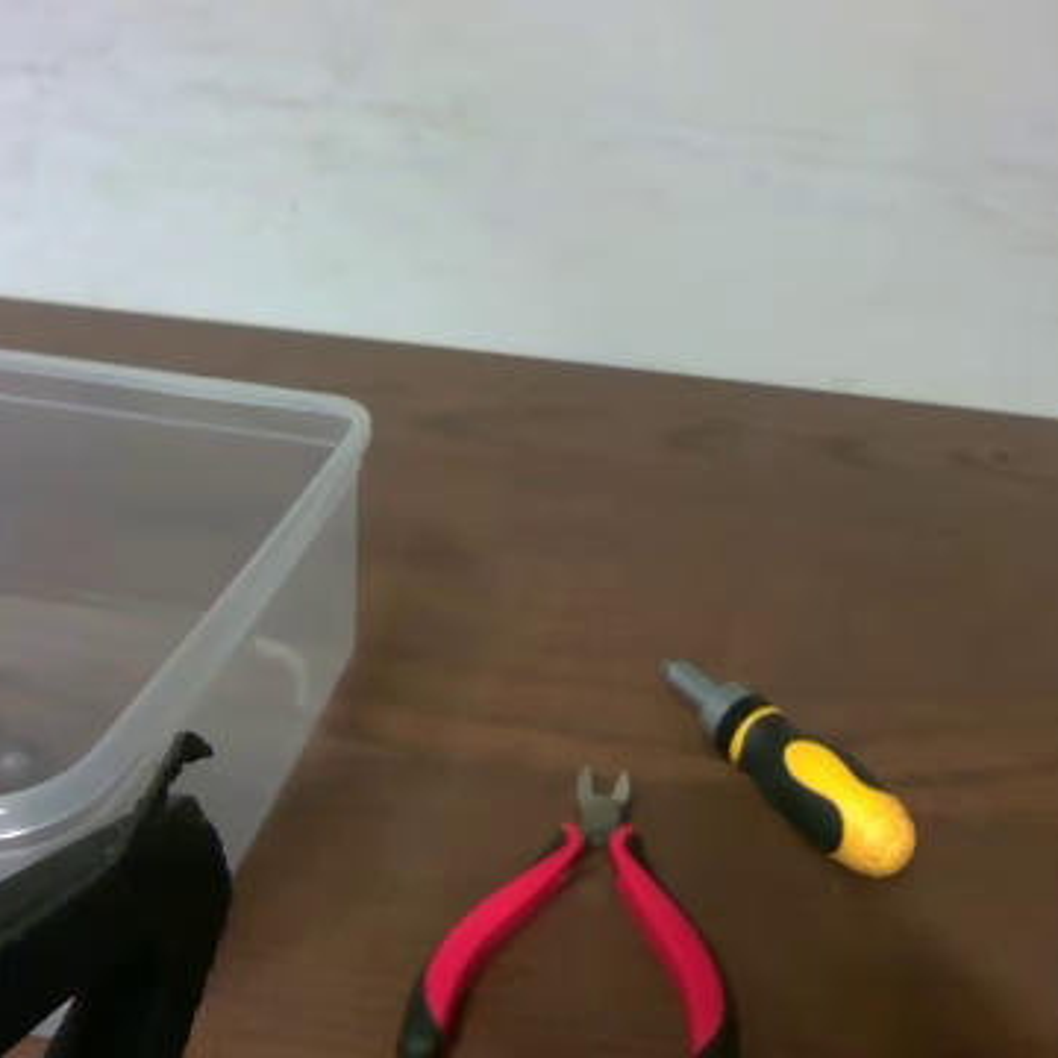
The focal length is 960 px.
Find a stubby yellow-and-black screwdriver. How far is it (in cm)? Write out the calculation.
Position in the image: (803, 780)
Edges: (762, 792), (813, 735)
Size in the image = √((813 − 762)² + (792 − 735)²) = 76 px
Physical size ≈ 2.5 cm
Distance from the camera = focal length × physical size / size in the image = 960 × 2.5 / 76 = 31.6 cm
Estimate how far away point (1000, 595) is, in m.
0.449
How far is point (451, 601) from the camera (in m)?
0.400
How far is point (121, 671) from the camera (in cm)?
34.3
